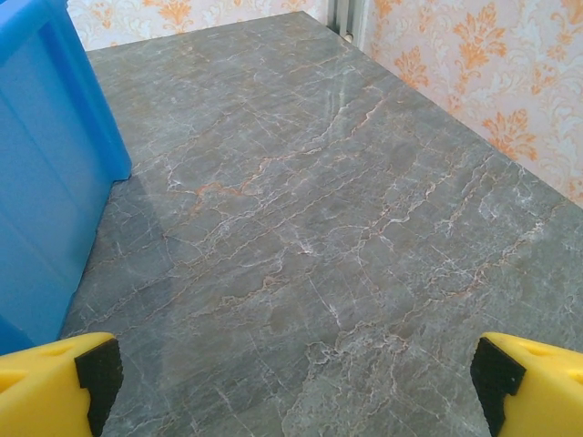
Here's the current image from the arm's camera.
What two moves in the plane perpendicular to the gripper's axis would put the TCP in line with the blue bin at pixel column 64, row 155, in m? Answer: 0.113 metres to the left, 0.023 metres up
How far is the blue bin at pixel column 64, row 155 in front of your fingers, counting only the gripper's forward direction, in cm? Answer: 10.0 centimetres
